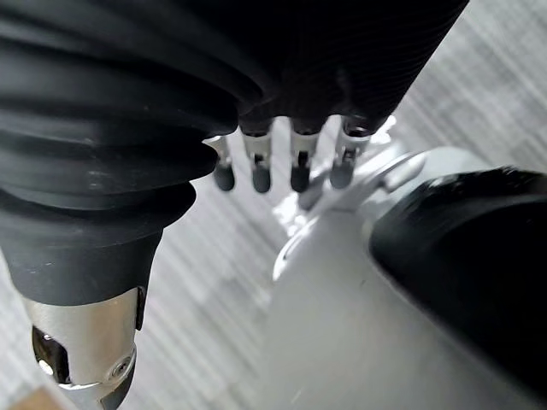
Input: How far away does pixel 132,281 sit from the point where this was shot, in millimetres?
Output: Roughly 80 millimetres.
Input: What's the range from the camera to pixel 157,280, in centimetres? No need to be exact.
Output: Depth: 68 centimetres.
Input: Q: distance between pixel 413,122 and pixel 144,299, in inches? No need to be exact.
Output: Around 25 inches.
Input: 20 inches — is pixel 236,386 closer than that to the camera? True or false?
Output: false
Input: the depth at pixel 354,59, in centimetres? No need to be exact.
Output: Roughly 6 centimetres.
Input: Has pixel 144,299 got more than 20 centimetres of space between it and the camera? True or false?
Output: false
